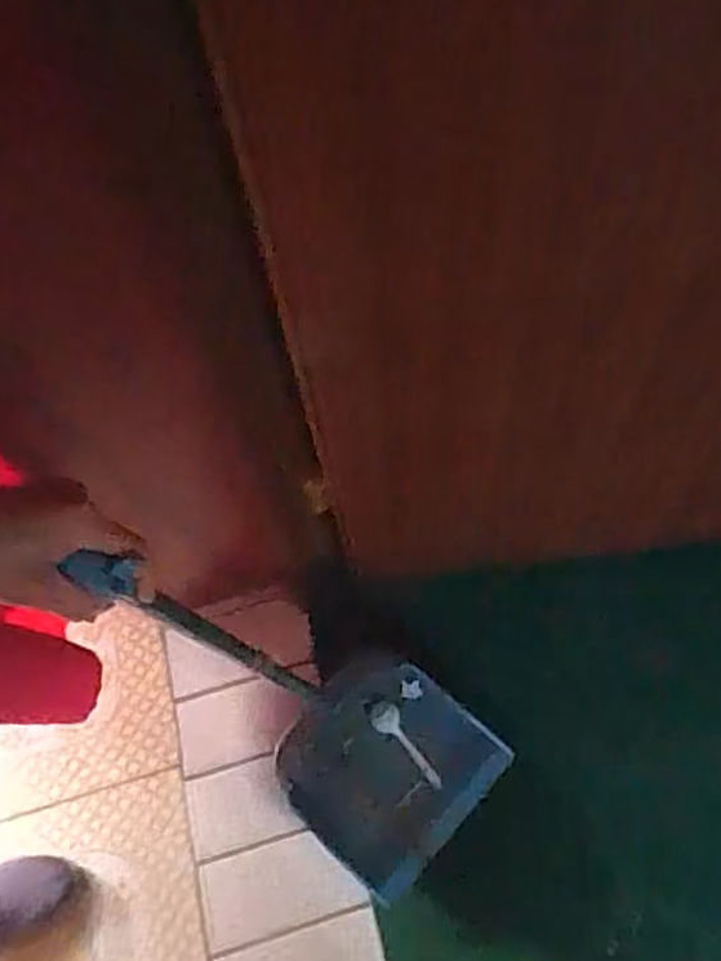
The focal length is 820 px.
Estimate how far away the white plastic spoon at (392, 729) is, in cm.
104.1
